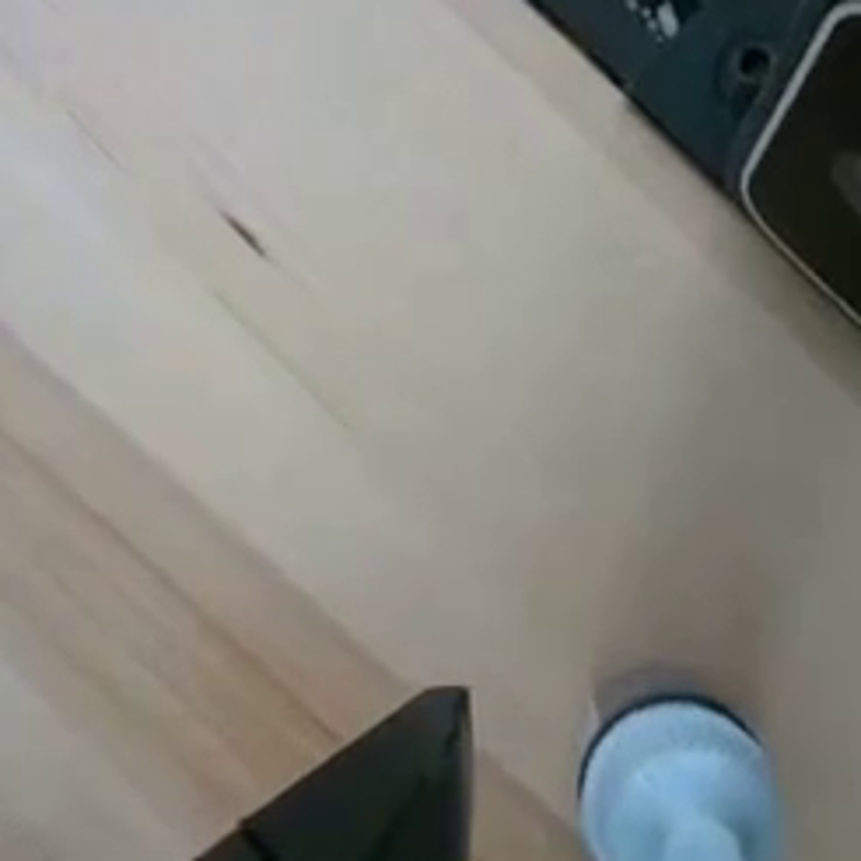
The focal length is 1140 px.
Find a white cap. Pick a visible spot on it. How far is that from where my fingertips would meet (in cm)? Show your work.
Where the fingertips would meet: pixel (695, 744), depth ≈ 11.0 cm
White cap: pixel (677, 785), depth ≈ 11.1 cm
Ahead = object depth − fingertip depth = 11.1 − 11.0 = 0.1 cm
Right of the fingertips ≈ -0.2 cm
Down from the fingertips ≈ 0.4 cm
Straight-line distance = √(ahead² + right² + down²) = √(0.1² + (-0.2)² + 0.4²) = 0.5 cm
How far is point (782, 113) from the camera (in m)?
0.100
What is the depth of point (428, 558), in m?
0.131
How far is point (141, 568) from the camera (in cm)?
13.0
